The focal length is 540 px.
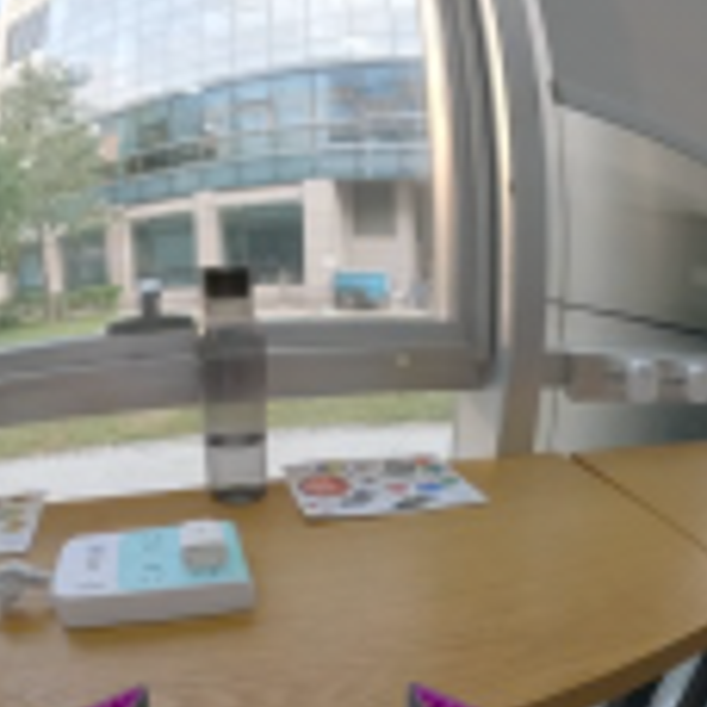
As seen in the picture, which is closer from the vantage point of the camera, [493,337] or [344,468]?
[344,468]

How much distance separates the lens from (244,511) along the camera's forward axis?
551mm

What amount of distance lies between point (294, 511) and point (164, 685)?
27.7 cm

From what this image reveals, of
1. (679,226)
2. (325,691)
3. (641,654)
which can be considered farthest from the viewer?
(679,226)

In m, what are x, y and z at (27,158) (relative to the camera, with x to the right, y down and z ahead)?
(-0.410, -0.291, 0.600)

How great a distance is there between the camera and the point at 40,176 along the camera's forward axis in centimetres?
61.0

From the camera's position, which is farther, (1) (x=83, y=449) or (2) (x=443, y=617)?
(1) (x=83, y=449)

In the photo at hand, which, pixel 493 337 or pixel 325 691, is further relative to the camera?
pixel 493 337

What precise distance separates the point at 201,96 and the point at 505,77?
0.401 metres

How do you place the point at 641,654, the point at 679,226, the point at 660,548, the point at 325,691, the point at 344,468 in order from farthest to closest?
the point at 679,226 → the point at 344,468 → the point at 660,548 → the point at 641,654 → the point at 325,691

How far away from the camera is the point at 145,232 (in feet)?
2.187

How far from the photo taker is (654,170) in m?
1.095

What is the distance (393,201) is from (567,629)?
587mm

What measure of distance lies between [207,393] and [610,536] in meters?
0.456

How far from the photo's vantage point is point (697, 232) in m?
1.167

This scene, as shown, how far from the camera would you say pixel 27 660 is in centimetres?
29.1

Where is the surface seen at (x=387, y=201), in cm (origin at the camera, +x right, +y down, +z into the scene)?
(5.3, -21.8, 75.3)

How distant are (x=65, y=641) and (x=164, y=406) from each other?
1.200ft

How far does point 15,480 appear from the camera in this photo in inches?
26.61

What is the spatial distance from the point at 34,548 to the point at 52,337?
0.306 m

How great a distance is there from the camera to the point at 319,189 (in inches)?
28.49

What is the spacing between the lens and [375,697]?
0.294m

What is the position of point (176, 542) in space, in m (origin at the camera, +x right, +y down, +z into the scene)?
(-0.149, 0.157, 0.421)
